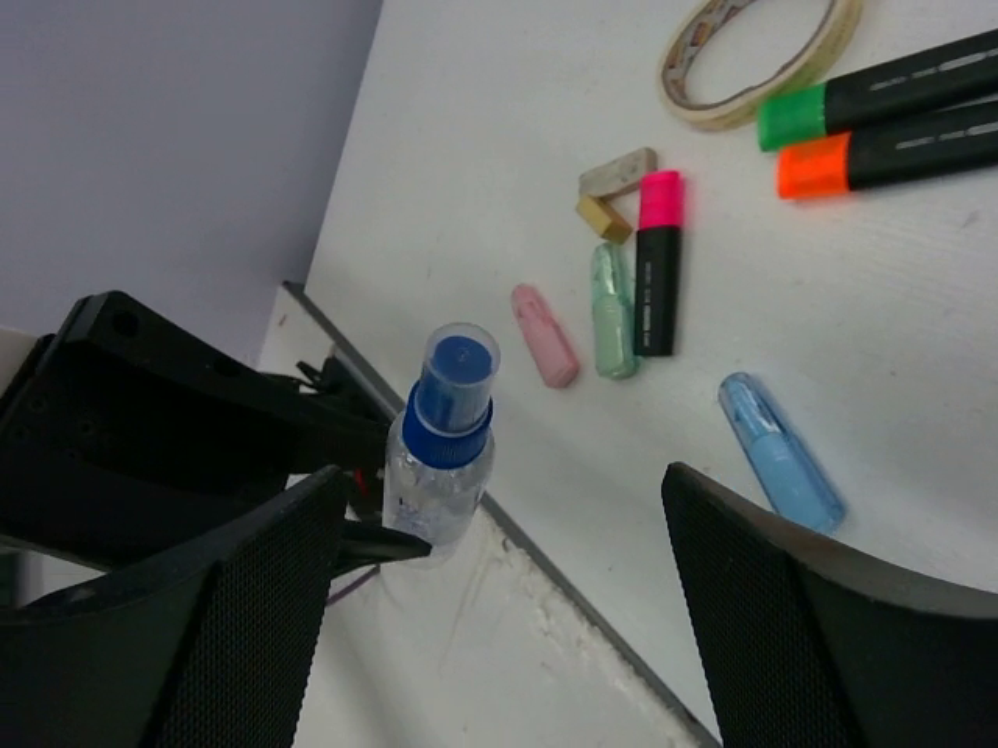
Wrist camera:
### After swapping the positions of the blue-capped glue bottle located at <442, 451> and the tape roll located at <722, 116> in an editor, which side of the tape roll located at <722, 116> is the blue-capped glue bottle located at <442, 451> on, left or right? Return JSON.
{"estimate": "right"}

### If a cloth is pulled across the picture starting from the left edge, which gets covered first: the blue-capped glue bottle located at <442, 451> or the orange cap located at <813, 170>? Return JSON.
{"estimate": "the blue-capped glue bottle"}

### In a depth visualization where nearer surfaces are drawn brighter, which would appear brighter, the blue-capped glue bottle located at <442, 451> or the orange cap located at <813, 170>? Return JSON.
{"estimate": "the blue-capped glue bottle"}

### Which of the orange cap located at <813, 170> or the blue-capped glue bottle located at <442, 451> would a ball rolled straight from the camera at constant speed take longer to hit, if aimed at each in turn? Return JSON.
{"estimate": "the orange cap"}

